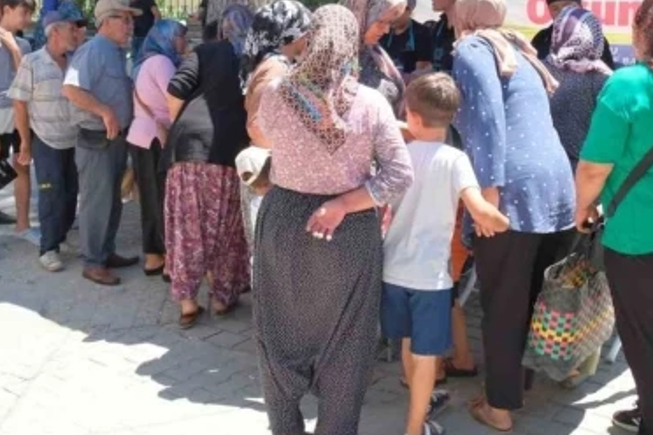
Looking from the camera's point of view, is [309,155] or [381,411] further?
[381,411]

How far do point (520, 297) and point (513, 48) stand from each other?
99 cm

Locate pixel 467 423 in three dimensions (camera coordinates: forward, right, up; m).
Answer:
(3.56, 0.59, -0.85)

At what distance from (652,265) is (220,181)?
2.35 meters

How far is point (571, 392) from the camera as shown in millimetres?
3824

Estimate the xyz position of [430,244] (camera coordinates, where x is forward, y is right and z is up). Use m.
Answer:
(3.14, 0.39, -0.10)

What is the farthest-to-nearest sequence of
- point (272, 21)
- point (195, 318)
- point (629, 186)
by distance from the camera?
1. point (195, 318)
2. point (272, 21)
3. point (629, 186)

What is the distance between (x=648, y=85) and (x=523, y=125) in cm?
58

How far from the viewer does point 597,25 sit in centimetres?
384

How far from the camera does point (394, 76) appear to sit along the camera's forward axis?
12.9ft

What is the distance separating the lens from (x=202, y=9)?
9564mm

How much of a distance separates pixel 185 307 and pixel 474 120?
7.05ft

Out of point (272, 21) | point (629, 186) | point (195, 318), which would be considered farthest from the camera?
point (195, 318)

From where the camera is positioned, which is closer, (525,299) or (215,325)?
(525,299)

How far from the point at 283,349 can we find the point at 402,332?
0.46m

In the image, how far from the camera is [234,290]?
4.81m

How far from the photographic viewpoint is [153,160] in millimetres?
5239

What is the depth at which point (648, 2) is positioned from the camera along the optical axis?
2887 mm

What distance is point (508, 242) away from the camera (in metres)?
3.28

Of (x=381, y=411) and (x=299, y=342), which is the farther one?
(x=381, y=411)

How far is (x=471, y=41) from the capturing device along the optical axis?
10.6ft

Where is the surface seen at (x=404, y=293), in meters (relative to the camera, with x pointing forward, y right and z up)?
(3.21, 0.30, -0.29)

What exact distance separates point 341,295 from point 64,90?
2.66 metres
